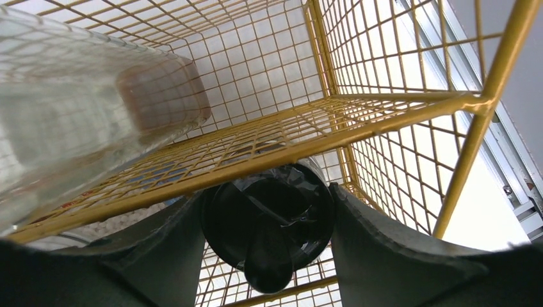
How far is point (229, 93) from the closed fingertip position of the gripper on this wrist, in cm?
12.6

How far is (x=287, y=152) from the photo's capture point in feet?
0.223

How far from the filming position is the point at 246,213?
0.420 feet

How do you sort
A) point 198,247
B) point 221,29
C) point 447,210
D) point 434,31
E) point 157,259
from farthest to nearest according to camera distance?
1. point 434,31
2. point 221,29
3. point 198,247
4. point 447,210
5. point 157,259

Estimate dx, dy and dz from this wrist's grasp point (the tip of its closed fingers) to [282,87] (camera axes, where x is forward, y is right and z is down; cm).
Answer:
(9.7, 1.1, -7.9)

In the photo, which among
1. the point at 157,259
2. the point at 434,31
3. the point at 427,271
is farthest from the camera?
the point at 434,31

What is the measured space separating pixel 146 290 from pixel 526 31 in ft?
0.326

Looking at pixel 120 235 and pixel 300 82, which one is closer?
pixel 120 235

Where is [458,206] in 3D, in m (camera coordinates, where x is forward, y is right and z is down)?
(0.289, 0.197, 0.054)

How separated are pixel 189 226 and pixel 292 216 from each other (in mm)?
46

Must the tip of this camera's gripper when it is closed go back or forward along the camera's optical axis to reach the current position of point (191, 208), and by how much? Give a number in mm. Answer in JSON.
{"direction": "back", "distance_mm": 42}

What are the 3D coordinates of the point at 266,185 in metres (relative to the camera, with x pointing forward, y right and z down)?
(0.126, -0.003, 0.013)

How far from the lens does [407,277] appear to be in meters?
0.062

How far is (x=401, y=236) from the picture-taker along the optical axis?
3.12 inches

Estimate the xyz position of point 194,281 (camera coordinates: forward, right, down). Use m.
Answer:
(0.112, -0.032, 0.051)

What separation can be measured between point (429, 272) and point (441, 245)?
21 mm

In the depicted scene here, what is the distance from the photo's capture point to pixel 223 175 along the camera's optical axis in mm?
69

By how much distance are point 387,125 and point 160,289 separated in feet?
0.247

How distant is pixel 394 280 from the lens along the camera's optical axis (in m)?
0.069

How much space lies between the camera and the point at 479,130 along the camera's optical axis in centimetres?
7.0

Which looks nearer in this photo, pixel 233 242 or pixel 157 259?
pixel 157 259

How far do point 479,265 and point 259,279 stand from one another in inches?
2.96

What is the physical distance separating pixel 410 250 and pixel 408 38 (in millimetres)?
244

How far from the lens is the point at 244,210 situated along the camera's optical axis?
12.8 cm

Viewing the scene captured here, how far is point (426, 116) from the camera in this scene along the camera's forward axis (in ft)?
0.214

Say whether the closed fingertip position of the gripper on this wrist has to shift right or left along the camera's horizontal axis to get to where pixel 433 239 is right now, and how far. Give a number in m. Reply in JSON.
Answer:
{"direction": "right", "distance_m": 0.046}

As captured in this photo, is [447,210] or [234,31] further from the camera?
[234,31]
